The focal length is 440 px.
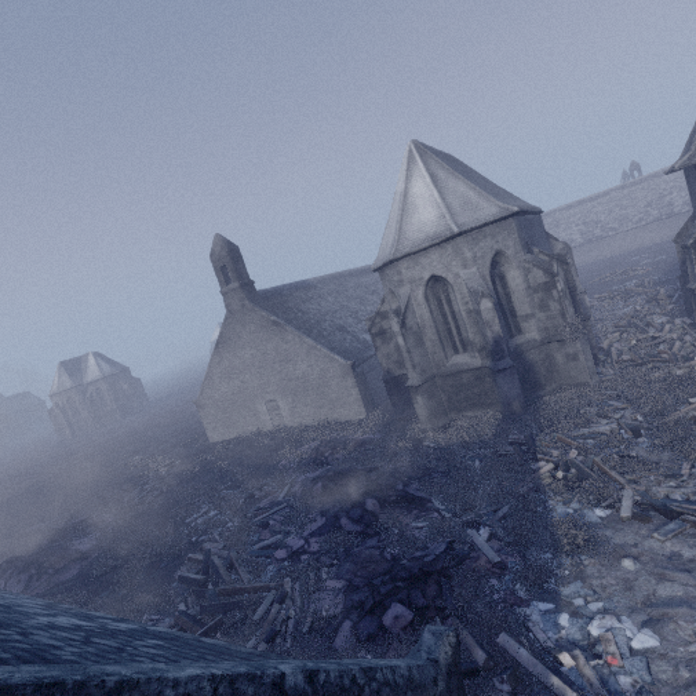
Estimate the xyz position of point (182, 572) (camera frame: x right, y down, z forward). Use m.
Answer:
(-5.29, 7.16, 13.55)

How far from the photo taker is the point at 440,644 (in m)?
4.17

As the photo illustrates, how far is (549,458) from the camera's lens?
13031 millimetres

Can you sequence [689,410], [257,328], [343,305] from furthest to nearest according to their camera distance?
[343,305]
[257,328]
[689,410]

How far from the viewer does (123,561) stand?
53.2ft

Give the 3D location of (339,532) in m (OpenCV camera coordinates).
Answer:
(-0.27, 5.24, 12.41)

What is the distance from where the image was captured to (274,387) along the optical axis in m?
28.0

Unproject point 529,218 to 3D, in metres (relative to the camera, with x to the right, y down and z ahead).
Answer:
(8.76, -6.28, 22.29)

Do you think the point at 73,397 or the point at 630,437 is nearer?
the point at 630,437

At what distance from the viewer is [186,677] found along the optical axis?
2.16 meters

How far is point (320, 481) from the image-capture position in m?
16.2

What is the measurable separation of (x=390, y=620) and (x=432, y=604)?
91cm

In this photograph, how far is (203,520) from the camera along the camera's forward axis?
57.5 ft

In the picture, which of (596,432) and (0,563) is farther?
(0,563)

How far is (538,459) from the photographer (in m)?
13.2

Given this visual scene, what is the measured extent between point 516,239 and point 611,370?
6.87 m

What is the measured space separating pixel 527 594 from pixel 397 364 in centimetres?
1383

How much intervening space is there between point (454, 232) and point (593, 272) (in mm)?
44403

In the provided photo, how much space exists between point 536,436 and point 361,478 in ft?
19.5

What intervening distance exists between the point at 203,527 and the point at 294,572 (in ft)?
21.3

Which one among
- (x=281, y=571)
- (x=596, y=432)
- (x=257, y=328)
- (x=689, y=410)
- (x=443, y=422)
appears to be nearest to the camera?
(x=281, y=571)

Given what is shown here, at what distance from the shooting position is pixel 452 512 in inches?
479
